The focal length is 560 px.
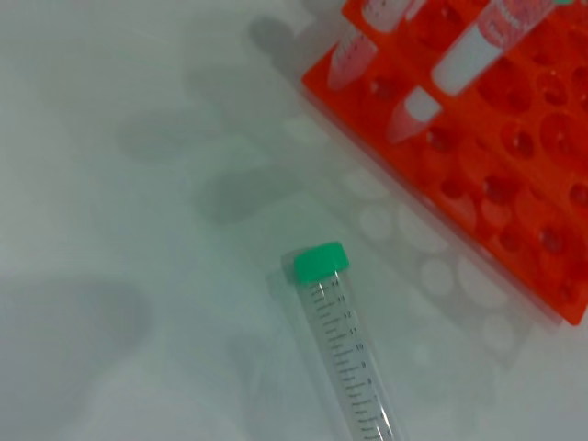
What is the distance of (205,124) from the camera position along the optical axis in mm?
236

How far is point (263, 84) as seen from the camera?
25.2 centimetres

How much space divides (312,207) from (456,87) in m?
0.074

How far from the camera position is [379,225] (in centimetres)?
24.8

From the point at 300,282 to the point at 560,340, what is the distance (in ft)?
0.426

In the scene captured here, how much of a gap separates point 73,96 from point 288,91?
3.59 inches

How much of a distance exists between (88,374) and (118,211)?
59mm

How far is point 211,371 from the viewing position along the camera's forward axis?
0.203 m

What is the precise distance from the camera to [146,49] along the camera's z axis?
0.238 m

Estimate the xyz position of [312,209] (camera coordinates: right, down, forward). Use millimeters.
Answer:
(11, -6, 239)

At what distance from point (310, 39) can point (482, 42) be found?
0.101 meters

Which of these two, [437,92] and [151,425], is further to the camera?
[437,92]

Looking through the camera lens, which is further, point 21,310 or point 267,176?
point 267,176

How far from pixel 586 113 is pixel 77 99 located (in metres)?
0.208

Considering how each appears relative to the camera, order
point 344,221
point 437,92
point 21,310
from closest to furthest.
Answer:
1. point 21,310
2. point 437,92
3. point 344,221

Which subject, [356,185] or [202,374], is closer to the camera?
[202,374]

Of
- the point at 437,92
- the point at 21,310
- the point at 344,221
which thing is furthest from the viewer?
the point at 344,221

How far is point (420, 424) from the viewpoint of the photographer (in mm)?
223

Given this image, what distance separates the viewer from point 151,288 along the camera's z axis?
206 millimetres

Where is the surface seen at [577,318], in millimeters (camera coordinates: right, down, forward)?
(130, 43, 253)

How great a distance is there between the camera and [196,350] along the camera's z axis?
204 millimetres

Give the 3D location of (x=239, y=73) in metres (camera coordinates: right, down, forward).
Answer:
(-0.022, -0.067, 0.250)

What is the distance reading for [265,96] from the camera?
0.251m
